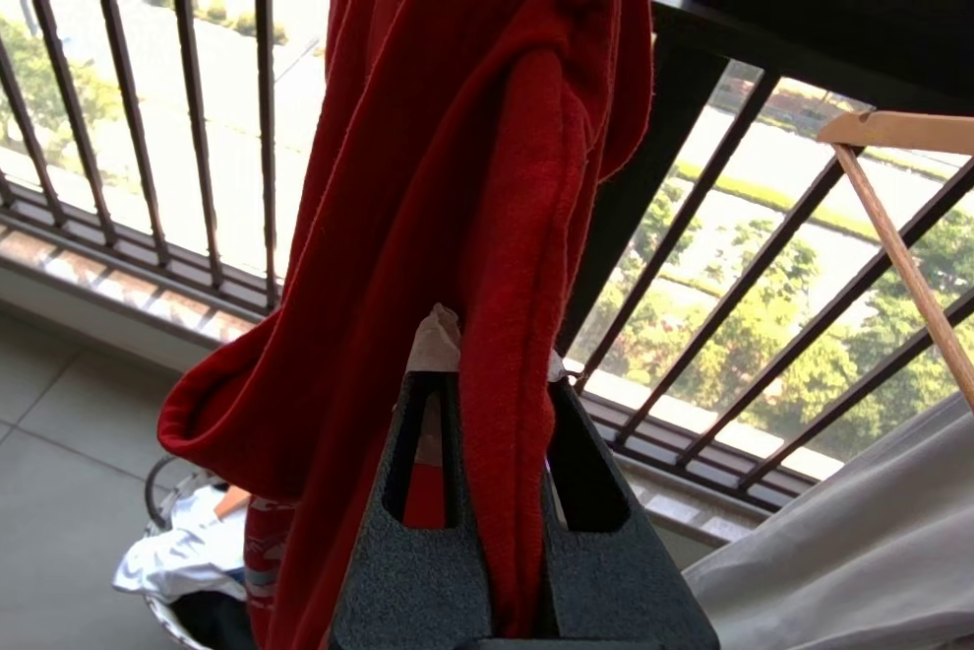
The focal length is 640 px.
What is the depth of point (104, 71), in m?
1.14
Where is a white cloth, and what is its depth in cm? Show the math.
Pixel: (176, 564)
Opposite edges: (179, 500), (179, 597)
Apparent size = 597 - 500 = 97 px
Actual size ≈ 15.5 cm
Depth = focal length * actual size / apparent size = 640 * 15.5 / 97 = 102.3 cm
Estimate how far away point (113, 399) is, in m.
1.51
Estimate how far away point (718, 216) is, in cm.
91.7
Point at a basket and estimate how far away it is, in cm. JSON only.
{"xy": [159, 510], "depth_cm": 104.7}
